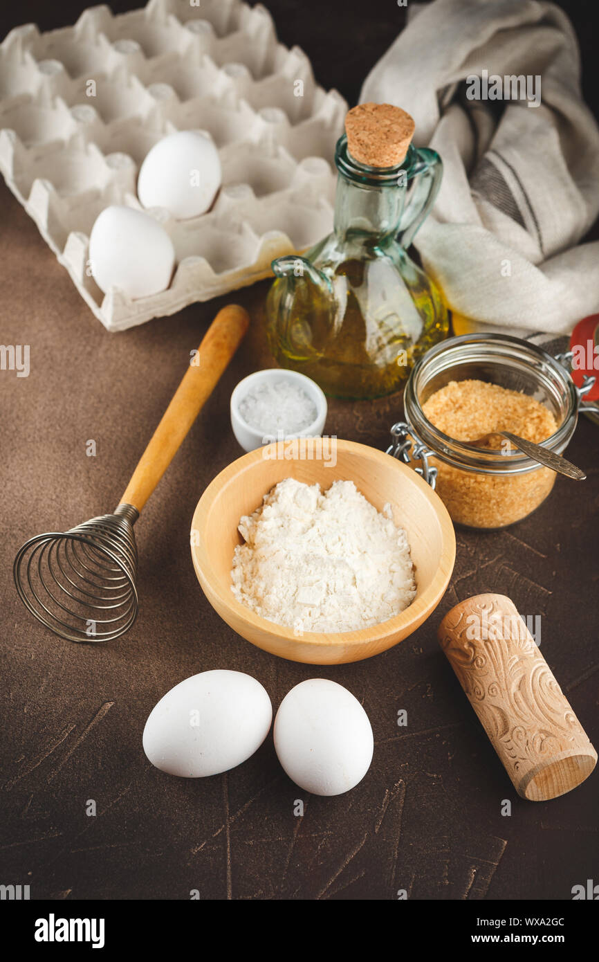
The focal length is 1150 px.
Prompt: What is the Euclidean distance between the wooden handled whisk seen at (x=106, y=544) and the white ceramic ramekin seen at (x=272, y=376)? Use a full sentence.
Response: The 3D distance between the wooden handled whisk seen at (x=106, y=544) and the white ceramic ramekin seen at (x=272, y=376) comes to 14.0 centimeters.

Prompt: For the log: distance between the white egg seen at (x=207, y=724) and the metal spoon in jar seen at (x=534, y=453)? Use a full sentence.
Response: The straight-line distance between the white egg seen at (x=207, y=724) and the metal spoon in jar seen at (x=534, y=453) is 19.7 centimeters.

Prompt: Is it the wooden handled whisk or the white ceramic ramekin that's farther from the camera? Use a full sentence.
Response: Between the wooden handled whisk and the white ceramic ramekin, the more distant from the lens is the white ceramic ramekin.

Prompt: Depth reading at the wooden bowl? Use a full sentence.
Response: The distance from the camera to the wooden bowl is 56.3 centimeters.

